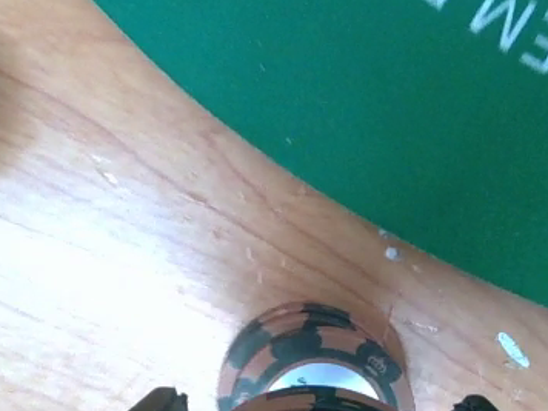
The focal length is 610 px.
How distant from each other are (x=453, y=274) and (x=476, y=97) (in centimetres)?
3.8

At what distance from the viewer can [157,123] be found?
12.9cm

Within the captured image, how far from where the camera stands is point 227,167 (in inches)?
5.08

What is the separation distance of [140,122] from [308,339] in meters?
0.057

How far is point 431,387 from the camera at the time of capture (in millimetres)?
134

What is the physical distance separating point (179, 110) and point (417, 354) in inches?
2.94

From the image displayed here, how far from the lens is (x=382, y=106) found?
4.76 inches

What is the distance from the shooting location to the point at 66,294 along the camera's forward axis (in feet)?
0.456

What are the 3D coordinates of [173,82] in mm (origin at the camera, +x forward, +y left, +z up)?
(126, 21, 25)

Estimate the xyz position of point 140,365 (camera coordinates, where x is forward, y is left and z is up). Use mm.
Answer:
(141, 30, -37)

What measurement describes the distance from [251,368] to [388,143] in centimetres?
5.5

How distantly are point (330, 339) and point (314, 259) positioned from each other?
1.8 cm

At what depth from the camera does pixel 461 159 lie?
121 mm

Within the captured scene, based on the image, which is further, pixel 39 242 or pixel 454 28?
pixel 39 242

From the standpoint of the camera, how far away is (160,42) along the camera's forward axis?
0.123m

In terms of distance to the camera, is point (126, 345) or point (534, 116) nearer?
point (534, 116)

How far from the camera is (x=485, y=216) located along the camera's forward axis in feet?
0.404

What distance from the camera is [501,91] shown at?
0.386 feet

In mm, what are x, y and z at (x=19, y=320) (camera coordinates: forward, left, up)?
(141, 58, -26)
